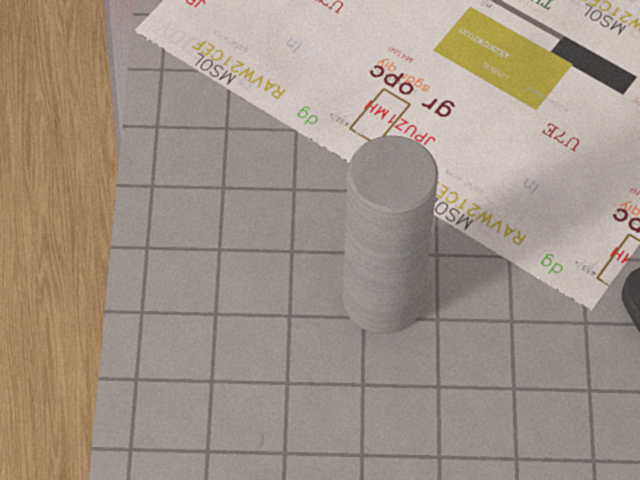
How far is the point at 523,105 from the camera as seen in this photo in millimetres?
671

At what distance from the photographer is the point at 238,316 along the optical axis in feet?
2.050

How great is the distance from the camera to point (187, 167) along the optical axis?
656 millimetres

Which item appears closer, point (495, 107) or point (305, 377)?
point (305, 377)

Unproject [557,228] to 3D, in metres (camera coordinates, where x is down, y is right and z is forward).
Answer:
(-0.004, 0.087, 0.644)

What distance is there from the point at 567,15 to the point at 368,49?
0.265 ft

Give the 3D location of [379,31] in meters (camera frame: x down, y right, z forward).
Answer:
(-0.082, 0.023, 0.687)

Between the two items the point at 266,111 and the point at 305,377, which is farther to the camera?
the point at 266,111

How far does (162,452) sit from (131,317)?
0.176ft

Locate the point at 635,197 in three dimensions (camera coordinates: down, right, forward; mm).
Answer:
(-16, 117, 651)

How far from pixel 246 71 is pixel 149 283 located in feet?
0.325

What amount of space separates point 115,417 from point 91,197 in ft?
3.550

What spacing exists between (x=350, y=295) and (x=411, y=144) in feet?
0.241

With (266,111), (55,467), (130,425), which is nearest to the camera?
(130,425)

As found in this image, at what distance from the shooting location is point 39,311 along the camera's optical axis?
161.1 centimetres

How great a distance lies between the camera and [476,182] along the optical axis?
25.72 inches

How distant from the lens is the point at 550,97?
673 mm

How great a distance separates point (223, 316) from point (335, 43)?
127 millimetres

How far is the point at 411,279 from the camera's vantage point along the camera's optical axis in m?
0.591

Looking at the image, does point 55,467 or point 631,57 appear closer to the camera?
point 631,57

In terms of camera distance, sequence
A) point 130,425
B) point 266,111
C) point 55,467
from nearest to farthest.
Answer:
point 130,425
point 266,111
point 55,467

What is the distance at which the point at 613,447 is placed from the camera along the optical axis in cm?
60.1

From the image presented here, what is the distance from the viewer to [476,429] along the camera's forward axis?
0.604 meters
